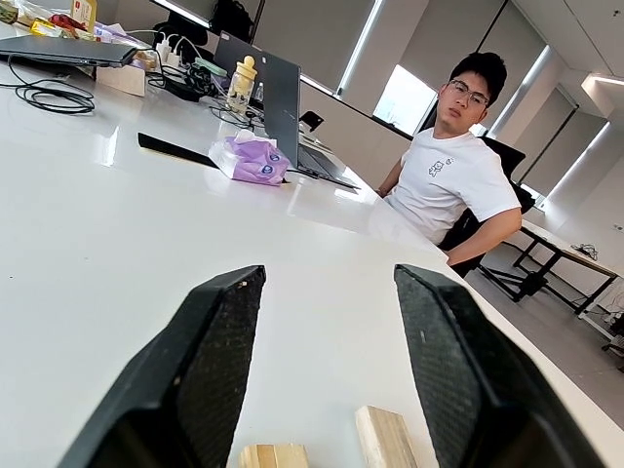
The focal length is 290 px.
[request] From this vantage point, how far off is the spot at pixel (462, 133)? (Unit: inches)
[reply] approx. 43.4 inches
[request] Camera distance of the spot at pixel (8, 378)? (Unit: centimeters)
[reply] approx. 15.7 centimeters
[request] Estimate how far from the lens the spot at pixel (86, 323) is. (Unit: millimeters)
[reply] approx. 204 millimeters
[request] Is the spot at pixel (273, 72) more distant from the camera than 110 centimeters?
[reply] no
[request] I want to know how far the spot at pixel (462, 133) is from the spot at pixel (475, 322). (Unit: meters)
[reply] approx. 1.235 meters
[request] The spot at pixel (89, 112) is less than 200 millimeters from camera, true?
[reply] no
